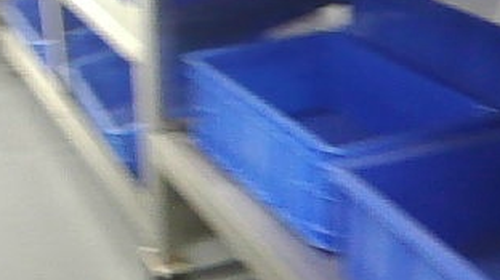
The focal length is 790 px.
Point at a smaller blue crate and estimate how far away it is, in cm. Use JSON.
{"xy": [369, 112], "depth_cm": 126.3}
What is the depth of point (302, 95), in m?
1.305
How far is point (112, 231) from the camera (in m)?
1.917
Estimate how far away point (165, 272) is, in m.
1.625
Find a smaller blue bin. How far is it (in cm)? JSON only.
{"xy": [101, 80], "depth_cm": 212.0}
